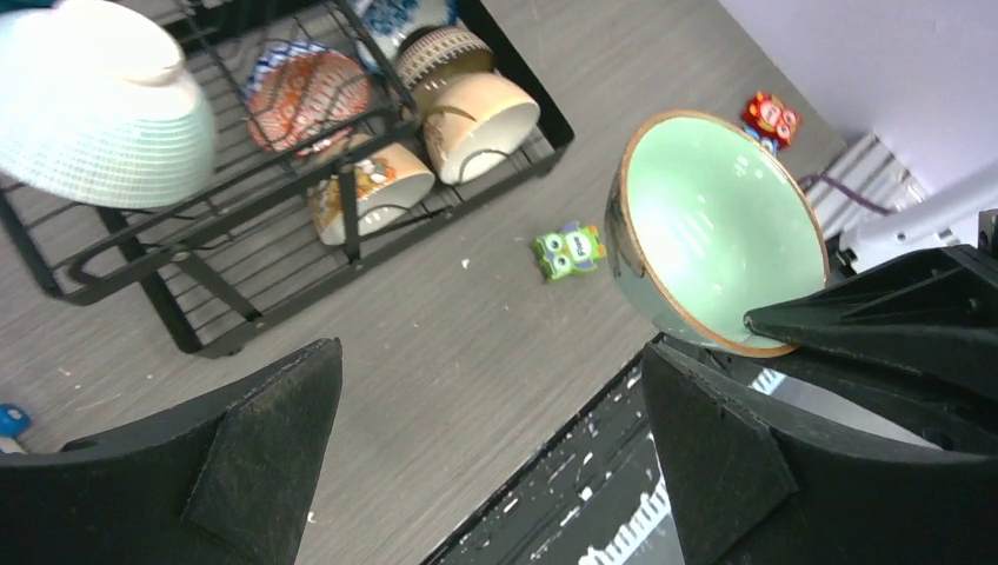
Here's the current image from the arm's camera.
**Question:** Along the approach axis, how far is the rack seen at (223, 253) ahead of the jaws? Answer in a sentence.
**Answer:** Projected onto the approach axis, the distance from the fingertips to the rack seen at (223, 253) comes to 25.3 cm.

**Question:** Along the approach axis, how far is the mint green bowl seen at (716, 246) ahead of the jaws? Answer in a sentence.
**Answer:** Projected onto the approach axis, the distance from the fingertips to the mint green bowl seen at (716, 246) comes to 10.5 cm.

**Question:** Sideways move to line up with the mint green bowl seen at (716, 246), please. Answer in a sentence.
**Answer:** For the fingers to line up with the mint green bowl seen at (716, 246), the hand should shift 11.7 cm to the right.

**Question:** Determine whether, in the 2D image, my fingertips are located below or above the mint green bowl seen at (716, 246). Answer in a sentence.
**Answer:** The fingertips appear below the mint green bowl seen at (716, 246) in the 2D image.

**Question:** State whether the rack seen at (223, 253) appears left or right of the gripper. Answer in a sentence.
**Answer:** From the hand's current position, the rack seen at (223, 253) is to the left.

